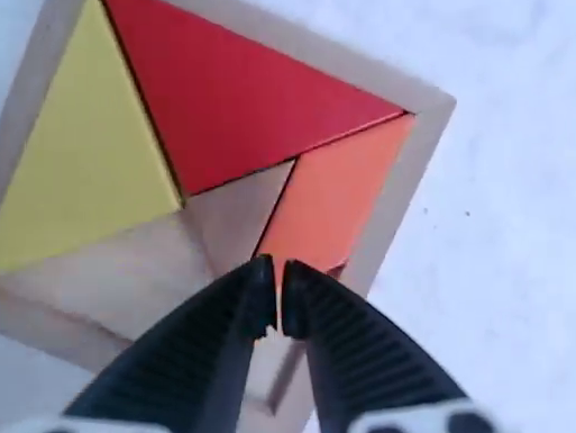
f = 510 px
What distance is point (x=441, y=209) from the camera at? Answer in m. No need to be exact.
0.17 metres.
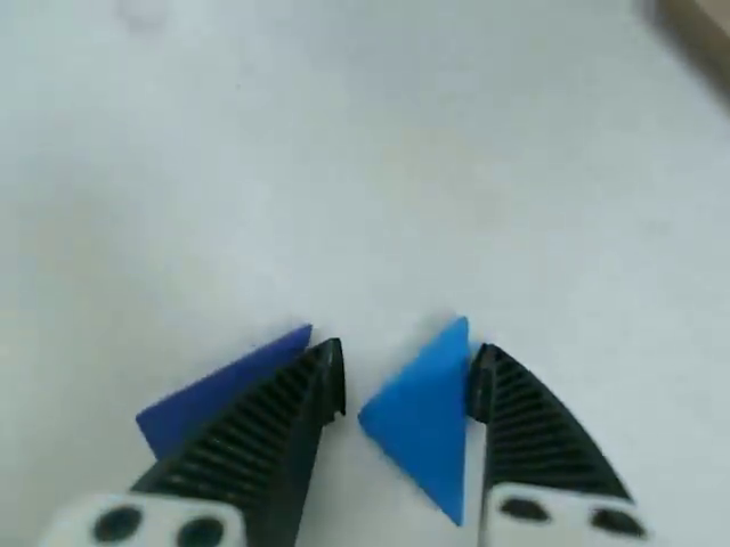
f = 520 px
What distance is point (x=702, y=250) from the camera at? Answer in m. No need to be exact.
0.12 metres.
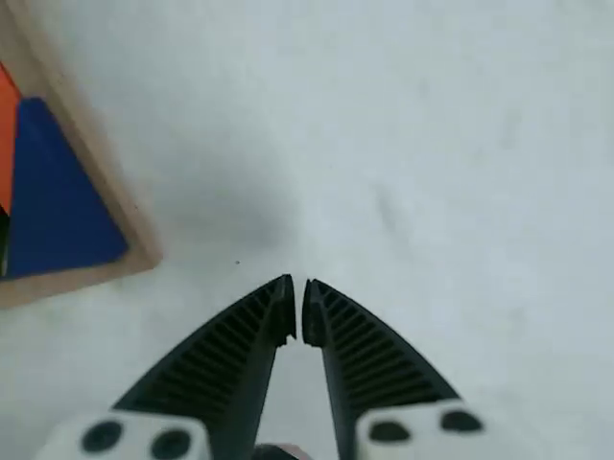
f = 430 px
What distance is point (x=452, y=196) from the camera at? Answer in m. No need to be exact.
0.14 metres.
